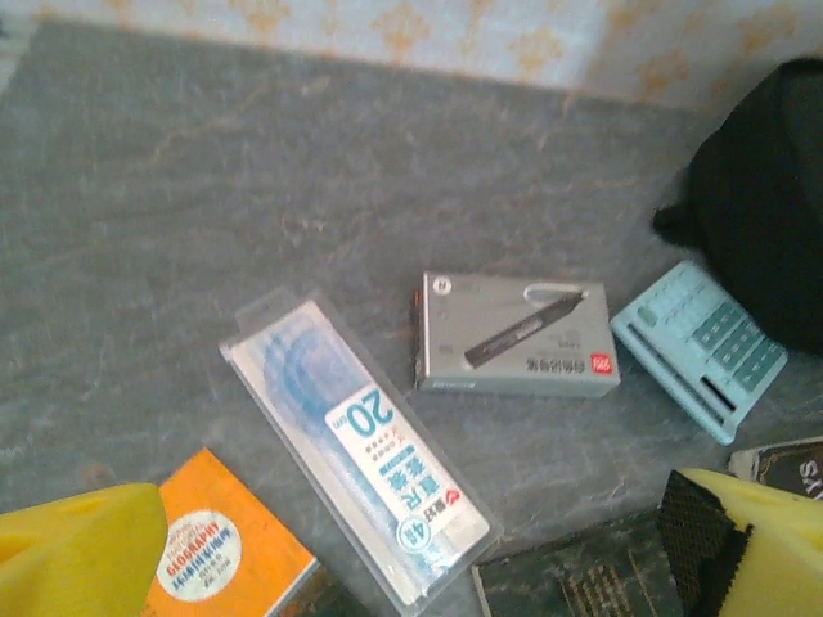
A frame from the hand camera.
For someone standing in front of the camera and facing it, is the teal calculator to their right or left?
left
Should someone behind the camera, looking the same way, grab the teal calculator with their left or right hand to avoid reaching across their body?
right
To tap the orange-and-white book on the edge farthest from the gripper, which edge should the gripper aim for, left or right as seen by the camera?
left
In the camera's view, shifting the gripper which way, left or right, would widen the sideways gap to the orange-and-white book?
right
